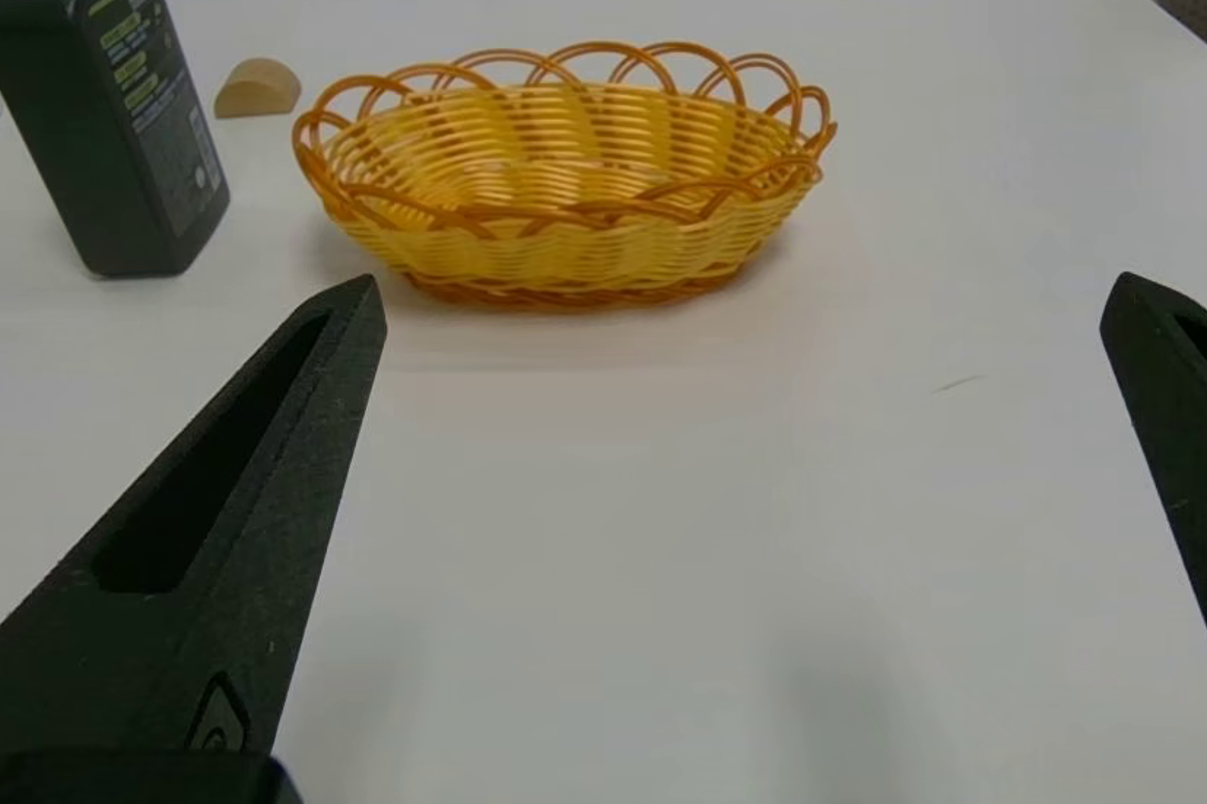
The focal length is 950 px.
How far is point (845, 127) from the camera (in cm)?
43.0
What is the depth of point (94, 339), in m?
0.319
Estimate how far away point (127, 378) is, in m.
0.301
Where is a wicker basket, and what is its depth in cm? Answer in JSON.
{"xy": [564, 174], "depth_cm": 35.6}
